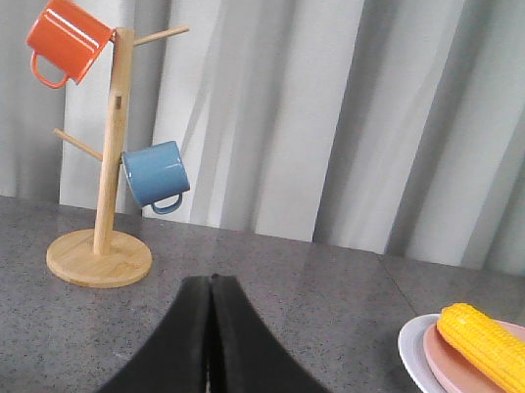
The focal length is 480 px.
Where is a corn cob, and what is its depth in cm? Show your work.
Pixel: (493, 350)
Opposite edges: (475, 367), (505, 330)
Span in pixels = sqrt((505 - 475)^2 + (367 - 330)^2) = 48 px
True span: about 4.8 cm
Distance = focal length * true span / span in pixels = 480 * 4.8 / 48 = 48.0 cm
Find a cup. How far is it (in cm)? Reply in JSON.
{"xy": [67, 35], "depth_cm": 48.4}
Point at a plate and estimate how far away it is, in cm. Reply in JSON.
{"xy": [412, 332], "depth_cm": 52.8}
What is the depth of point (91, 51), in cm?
48.9
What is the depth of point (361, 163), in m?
0.736
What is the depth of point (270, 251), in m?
0.724
